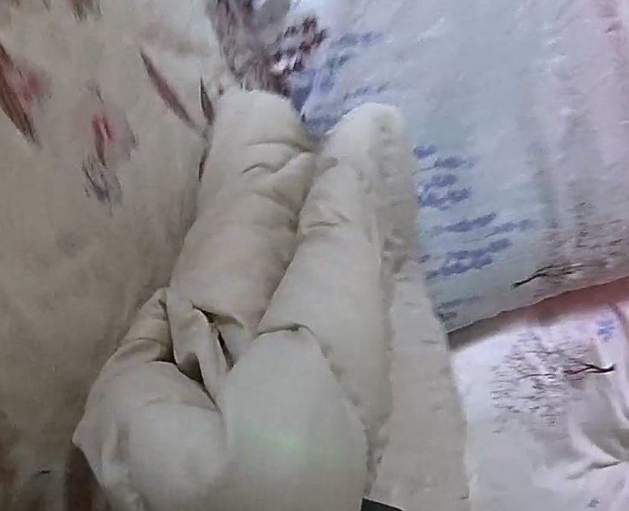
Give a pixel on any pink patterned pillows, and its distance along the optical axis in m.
column 507, row 79, 0.328m

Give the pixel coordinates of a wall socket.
No wall socket in view, so I can't say.

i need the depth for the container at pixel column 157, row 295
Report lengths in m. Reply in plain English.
I can't tell, because I don't see any container.

